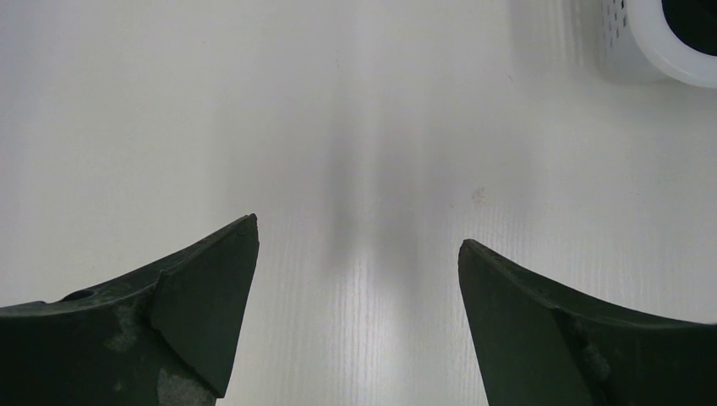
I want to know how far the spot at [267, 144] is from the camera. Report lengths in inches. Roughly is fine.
11 inches
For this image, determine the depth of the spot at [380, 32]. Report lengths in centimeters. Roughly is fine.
29 centimeters
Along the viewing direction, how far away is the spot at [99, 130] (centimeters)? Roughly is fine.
31 centimeters
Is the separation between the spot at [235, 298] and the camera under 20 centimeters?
Yes
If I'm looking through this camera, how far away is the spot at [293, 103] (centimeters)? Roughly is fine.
29 centimeters
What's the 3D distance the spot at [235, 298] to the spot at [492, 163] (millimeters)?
211 millimeters
